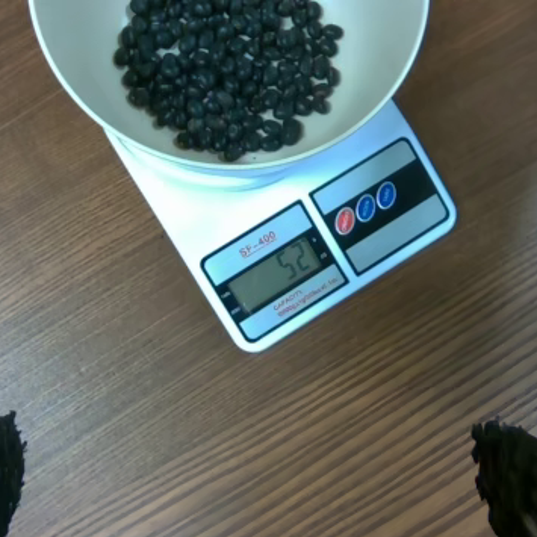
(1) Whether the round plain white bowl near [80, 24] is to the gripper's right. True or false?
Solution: False.
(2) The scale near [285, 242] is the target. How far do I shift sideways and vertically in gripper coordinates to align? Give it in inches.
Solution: Shift 0.5 in right and 1.4 in down.
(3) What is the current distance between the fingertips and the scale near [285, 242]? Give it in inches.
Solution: roughly 7.5 in
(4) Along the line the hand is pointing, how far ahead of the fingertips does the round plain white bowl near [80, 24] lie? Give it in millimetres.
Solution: 191 mm or so.
